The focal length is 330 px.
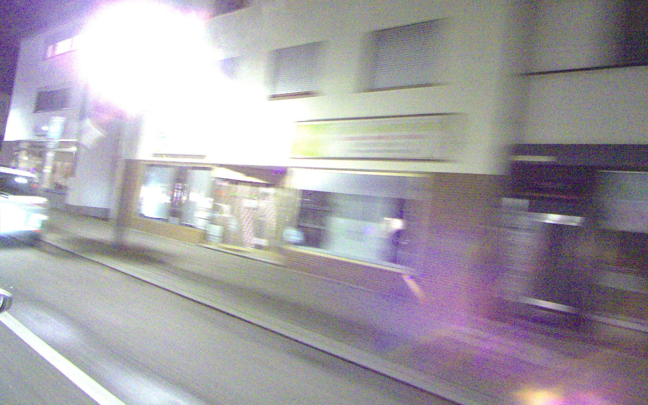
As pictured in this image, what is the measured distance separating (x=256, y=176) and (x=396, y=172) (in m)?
4.47

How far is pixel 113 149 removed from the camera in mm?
16008

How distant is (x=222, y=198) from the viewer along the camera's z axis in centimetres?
1012

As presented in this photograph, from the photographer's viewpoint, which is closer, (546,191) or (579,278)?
(579,278)

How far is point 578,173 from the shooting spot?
564cm

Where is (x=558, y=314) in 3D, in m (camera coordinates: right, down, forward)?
(4.89, 2.08, 7.00)

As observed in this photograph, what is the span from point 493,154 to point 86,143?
1656cm

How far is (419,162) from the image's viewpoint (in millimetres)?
6902

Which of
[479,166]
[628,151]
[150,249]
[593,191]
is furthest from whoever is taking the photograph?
[150,249]

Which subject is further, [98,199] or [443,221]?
[98,199]

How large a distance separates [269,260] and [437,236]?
4621mm

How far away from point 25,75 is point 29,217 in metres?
18.6

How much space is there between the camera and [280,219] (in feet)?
32.6

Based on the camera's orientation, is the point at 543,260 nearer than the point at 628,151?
No

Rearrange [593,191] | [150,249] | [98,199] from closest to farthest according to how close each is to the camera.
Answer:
[593,191] < [150,249] < [98,199]

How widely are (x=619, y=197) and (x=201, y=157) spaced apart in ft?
33.1

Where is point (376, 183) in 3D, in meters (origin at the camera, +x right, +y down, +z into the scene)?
(1.13, -0.59, 7.39)

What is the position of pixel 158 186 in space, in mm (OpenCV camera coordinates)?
(-5903, -863, 11783)

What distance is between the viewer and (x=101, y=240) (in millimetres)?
8951

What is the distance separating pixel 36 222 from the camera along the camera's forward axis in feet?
21.8

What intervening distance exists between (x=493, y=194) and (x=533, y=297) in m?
3.13

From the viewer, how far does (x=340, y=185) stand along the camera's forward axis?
25.8 feet

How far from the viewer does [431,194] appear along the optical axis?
6.73 meters
